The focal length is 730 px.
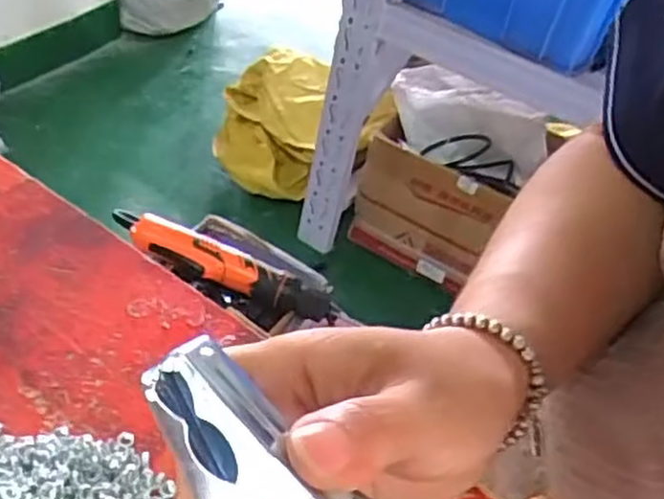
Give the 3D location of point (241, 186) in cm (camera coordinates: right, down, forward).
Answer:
(-22.5, -15.3, 176.4)

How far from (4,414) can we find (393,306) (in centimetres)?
128.9

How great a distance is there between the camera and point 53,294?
393mm

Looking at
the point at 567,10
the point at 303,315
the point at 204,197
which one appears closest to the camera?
the point at 303,315

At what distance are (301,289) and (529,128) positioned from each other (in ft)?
3.07

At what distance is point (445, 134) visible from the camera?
164.3 centimetres

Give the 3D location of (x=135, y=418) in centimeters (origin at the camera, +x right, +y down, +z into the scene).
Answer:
(-9.7, 8.3, 34.5)

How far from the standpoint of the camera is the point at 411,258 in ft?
5.41

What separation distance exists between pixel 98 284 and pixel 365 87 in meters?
1.09

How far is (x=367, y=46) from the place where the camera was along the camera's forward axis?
4.397 feet

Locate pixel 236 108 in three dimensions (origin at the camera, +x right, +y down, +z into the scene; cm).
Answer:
(-25.2, -36.4, 188.0)

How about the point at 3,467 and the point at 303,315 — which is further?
the point at 303,315

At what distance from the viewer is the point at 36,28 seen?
2.16 metres

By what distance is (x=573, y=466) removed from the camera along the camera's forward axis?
0.32 meters

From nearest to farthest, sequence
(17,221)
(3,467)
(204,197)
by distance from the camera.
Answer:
1. (3,467)
2. (17,221)
3. (204,197)

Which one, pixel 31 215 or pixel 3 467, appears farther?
pixel 31 215

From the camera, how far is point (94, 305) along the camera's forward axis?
391 millimetres

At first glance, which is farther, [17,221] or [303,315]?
[303,315]

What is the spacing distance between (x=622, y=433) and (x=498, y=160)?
1.34m

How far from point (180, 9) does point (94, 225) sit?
6.957 ft

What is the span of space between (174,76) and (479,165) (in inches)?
40.42

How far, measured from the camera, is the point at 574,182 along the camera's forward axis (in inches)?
13.99

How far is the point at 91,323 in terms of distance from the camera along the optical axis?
0.38m
